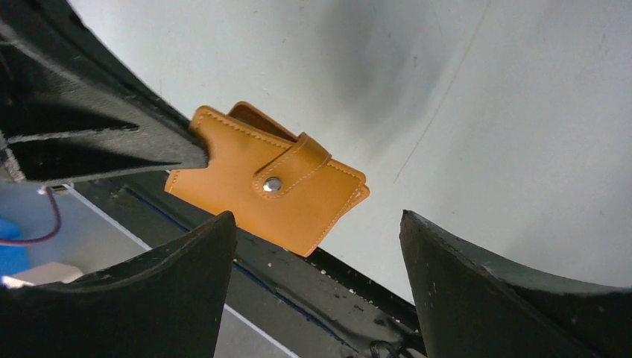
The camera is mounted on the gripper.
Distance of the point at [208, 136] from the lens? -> Close to 16.3 centimeters.
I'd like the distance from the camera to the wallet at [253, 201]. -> It's 18.9 centimeters away.
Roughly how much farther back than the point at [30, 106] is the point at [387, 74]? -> The point at [387, 74] is 10.1 centimeters farther back.
